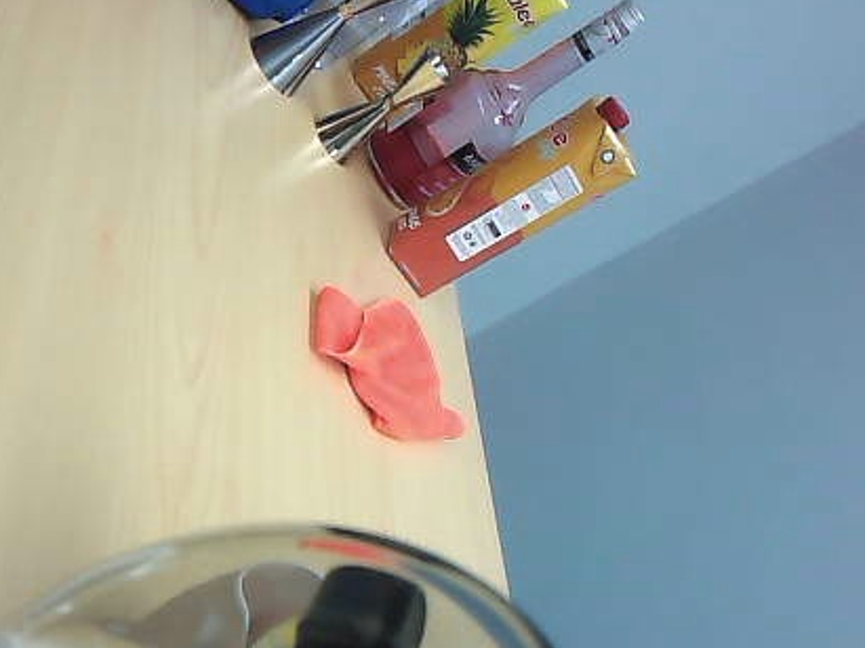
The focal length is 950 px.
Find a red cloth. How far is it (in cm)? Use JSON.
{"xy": [381, 346], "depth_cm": 75.3}
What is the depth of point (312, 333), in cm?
71.6
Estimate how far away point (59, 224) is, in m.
0.520
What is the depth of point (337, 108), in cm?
97.6
